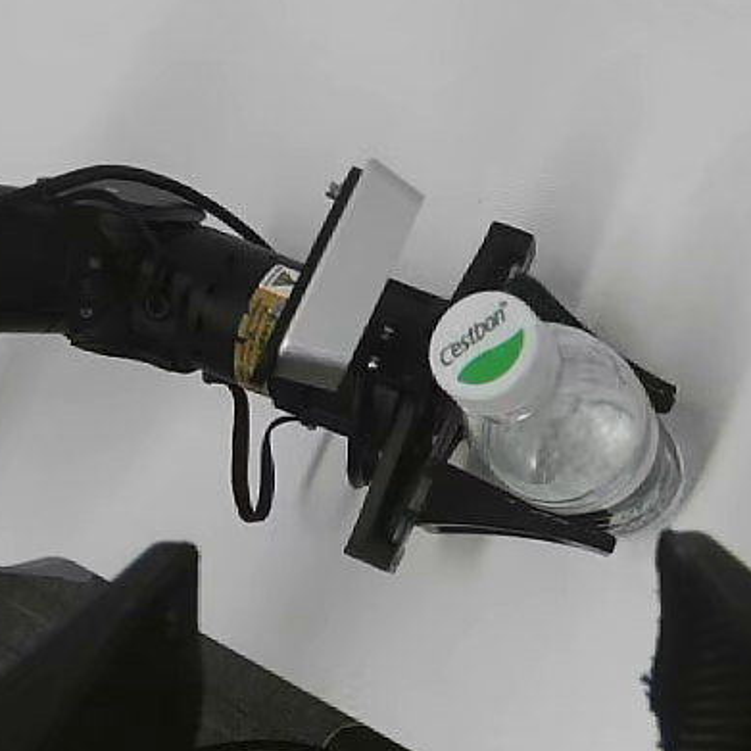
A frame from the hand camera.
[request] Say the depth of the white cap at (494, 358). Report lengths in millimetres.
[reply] 252 mm
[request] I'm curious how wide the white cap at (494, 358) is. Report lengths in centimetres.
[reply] 3.5 cm
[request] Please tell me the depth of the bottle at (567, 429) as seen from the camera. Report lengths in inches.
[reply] 11.6 in
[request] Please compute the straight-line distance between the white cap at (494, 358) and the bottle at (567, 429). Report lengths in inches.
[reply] 2.1 in
